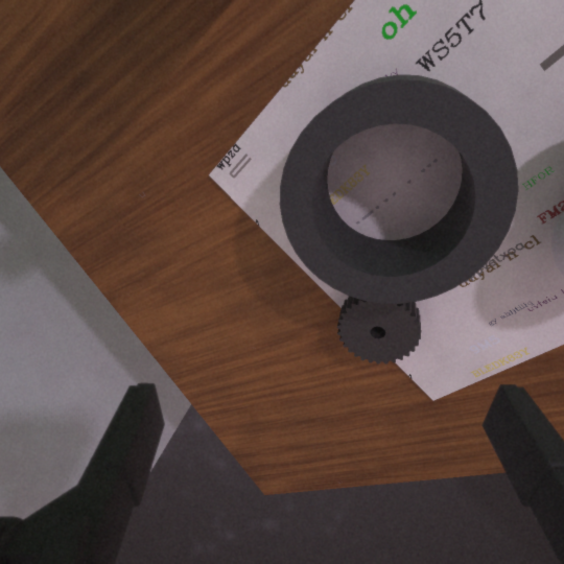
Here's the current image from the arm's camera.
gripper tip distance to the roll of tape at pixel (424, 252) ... 0.128 m
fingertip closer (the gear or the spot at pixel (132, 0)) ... the gear
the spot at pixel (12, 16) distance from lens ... 0.238 m
